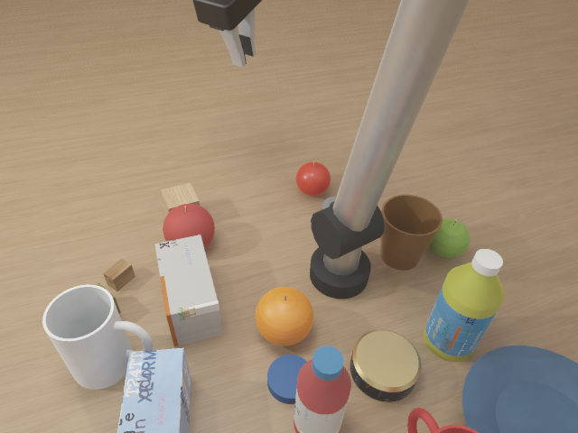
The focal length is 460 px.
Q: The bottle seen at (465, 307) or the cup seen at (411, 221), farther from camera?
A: the cup
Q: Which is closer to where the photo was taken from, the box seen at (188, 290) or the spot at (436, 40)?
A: the spot at (436, 40)
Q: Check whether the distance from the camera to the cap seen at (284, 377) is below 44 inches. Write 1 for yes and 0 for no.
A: 1
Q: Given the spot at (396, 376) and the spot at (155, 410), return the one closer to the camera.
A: the spot at (155, 410)
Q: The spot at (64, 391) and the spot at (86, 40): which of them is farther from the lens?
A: the spot at (86, 40)
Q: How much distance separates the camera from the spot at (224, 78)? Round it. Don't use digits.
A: forty-five inches
